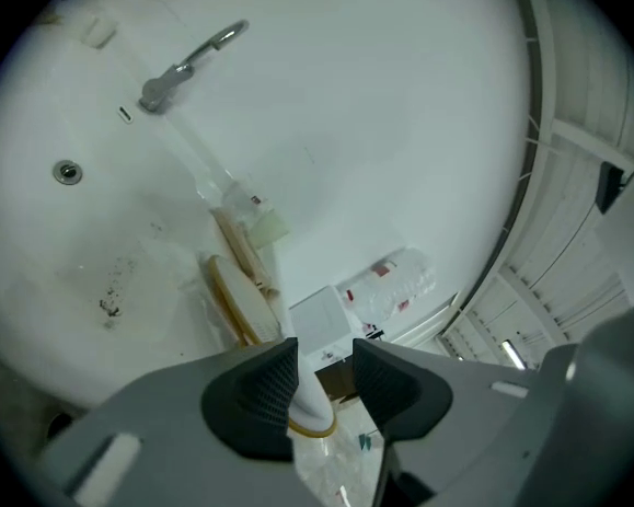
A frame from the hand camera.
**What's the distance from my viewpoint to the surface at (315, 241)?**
622 mm

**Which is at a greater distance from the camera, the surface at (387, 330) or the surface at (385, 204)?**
the surface at (387, 330)

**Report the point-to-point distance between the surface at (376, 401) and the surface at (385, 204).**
648 mm

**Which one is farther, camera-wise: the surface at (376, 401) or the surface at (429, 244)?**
the surface at (429, 244)

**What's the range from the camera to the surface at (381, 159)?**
485 mm

